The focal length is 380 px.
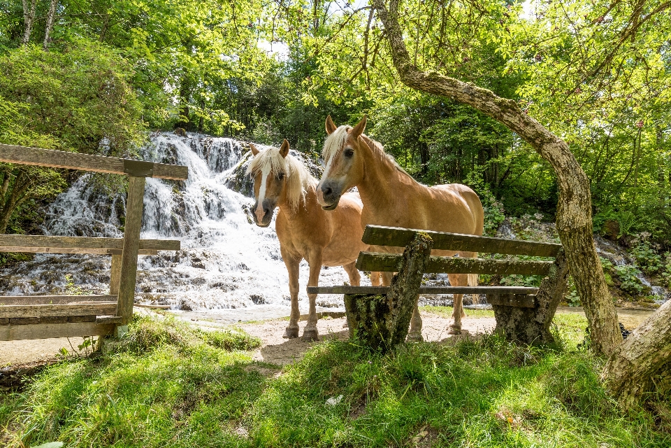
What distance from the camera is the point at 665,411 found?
2232mm

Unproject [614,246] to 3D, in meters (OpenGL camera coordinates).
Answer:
(9.81, -0.77, -13.22)

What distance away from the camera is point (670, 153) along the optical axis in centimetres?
1116

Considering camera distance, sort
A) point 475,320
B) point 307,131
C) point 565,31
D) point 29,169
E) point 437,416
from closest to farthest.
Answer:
point 437,416
point 565,31
point 475,320
point 29,169
point 307,131

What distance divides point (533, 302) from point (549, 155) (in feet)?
4.96

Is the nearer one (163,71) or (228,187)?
(163,71)

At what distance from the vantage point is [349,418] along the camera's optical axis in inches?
99.0

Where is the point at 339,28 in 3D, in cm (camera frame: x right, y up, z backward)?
(6, 308, -593)

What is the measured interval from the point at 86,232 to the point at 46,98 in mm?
4558

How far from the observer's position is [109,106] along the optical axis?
916 centimetres

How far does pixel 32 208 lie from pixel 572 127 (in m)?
14.9

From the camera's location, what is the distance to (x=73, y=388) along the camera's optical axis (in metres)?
2.99

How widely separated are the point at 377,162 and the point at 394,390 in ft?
8.76

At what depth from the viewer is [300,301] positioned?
418 inches

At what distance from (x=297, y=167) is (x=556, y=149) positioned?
3098mm

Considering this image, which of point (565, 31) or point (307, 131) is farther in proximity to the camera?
point (307, 131)

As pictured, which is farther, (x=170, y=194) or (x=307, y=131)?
(x=307, y=131)

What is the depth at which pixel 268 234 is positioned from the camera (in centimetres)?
1318

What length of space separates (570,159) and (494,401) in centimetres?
213

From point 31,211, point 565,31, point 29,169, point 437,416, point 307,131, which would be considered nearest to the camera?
point 437,416

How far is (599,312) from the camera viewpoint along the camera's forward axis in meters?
3.12

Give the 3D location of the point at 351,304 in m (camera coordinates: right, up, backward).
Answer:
(0.15, -0.74, -3.48)

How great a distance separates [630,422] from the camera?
2215 mm
